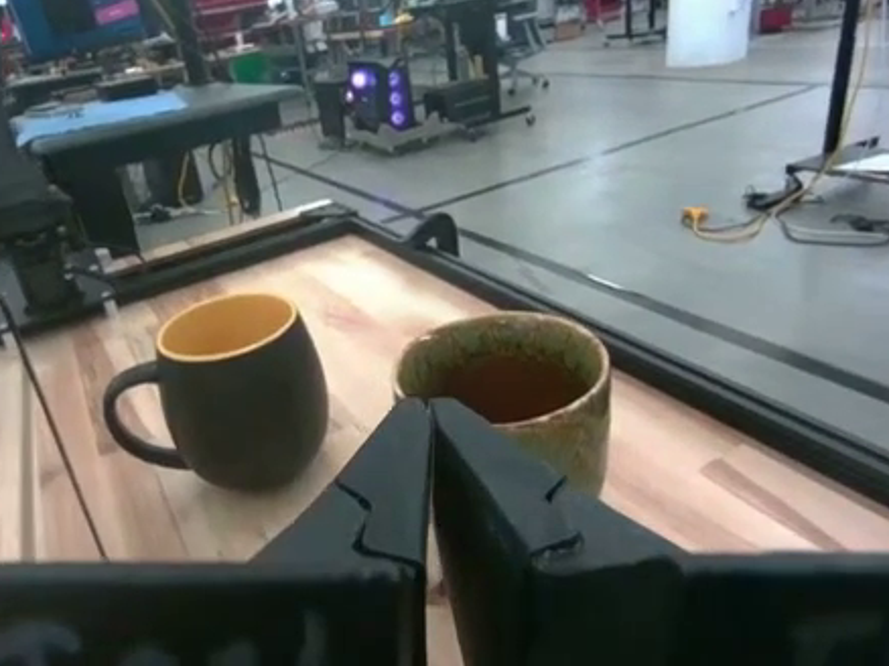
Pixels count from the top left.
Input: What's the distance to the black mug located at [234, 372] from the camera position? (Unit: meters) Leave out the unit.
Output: 0.370
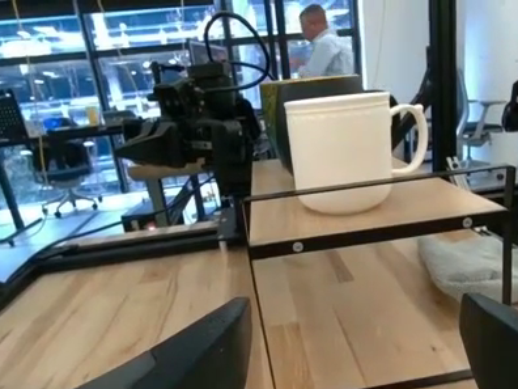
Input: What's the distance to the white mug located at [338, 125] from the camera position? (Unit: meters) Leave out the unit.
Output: 0.332
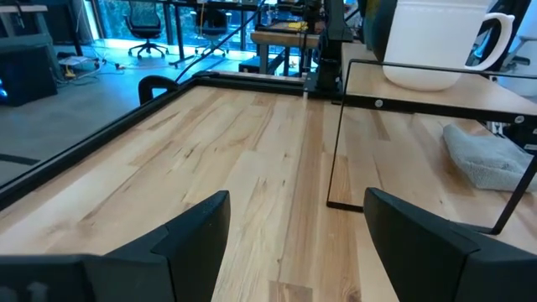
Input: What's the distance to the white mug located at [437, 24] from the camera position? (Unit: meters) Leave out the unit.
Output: 0.273
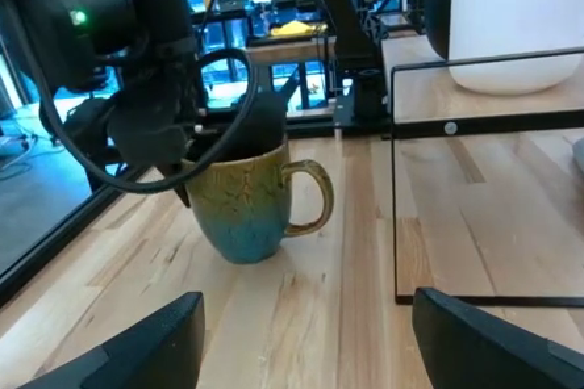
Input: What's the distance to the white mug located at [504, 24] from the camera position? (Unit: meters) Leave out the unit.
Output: 0.276
